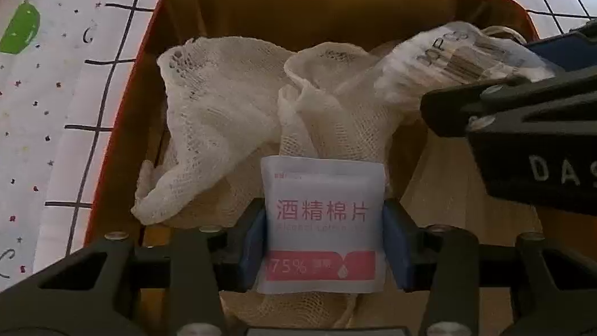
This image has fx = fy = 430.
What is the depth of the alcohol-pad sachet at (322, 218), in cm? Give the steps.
Physical size ≈ 4.5 cm
Edges: (318, 292), (327, 159)
Apparent size = sqrt((327 - 318)^2 + (292 - 159)^2) = 133 px
Depth = focal length * physical size / apparent size = 430 * 4.5 / 133 = 14.5 cm
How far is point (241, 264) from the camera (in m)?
0.095
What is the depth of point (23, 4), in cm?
27.5
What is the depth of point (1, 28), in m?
0.262
